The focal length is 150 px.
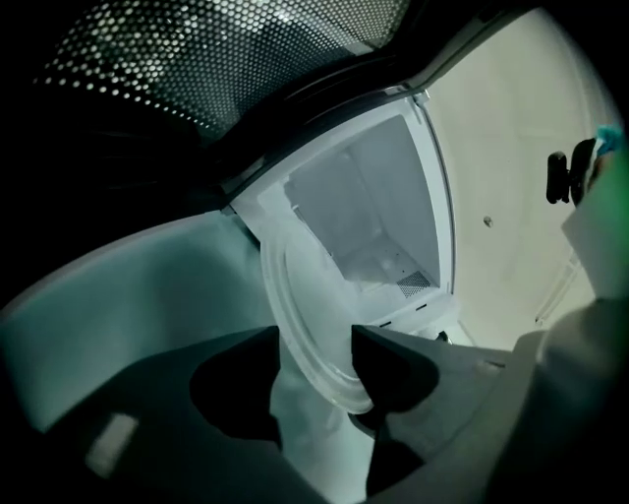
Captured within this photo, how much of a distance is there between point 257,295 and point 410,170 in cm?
24.6

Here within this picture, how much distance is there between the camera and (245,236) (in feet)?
0.61

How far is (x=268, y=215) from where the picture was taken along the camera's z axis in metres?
0.16

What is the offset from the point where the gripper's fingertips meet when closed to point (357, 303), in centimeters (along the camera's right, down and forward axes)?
(8.0, 5.6, 19.8)

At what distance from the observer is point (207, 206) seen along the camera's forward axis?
115mm

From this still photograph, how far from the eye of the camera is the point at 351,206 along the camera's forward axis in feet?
1.35

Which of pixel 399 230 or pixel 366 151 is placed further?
pixel 399 230

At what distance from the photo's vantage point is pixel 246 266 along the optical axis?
16.6 cm

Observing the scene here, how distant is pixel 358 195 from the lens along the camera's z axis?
39.6 centimetres

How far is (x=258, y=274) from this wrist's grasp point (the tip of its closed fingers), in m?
0.12

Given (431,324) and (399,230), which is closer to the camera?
(431,324)

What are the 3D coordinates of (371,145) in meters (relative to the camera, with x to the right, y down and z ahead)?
(0.096, -0.191, 0.221)

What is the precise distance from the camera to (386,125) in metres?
0.14

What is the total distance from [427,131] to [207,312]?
272 mm

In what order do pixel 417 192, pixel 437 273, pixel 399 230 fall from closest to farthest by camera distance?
pixel 417 192
pixel 437 273
pixel 399 230

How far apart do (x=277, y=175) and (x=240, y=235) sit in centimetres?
9.0

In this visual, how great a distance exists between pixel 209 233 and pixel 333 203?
1.117 feet

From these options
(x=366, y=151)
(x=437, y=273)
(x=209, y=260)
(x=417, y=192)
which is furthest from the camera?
(x=366, y=151)

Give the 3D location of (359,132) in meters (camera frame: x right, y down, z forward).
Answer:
(0.042, -0.118, 0.119)

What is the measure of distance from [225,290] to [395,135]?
25.3cm

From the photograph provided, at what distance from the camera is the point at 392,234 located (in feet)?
1.25

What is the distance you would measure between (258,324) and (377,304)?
230mm

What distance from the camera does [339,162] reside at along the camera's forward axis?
13.80 inches

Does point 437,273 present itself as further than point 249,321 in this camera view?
Yes

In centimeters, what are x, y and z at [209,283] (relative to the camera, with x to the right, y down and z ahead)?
(-9.3, 2.6, 11.3)

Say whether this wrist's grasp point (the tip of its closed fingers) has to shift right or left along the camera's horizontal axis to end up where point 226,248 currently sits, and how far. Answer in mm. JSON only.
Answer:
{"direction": "left", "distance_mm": 105}

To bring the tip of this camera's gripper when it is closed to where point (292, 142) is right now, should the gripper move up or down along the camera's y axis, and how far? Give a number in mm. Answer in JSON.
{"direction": "up", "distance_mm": 141}
